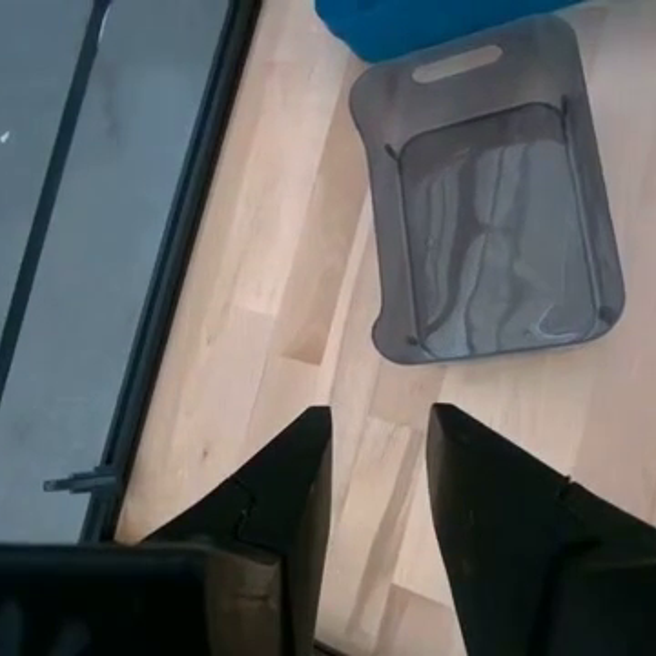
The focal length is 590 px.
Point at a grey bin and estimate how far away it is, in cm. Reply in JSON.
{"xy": [492, 221], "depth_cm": 41.8}
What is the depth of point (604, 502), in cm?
6.8
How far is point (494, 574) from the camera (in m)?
0.076
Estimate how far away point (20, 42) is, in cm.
207.6
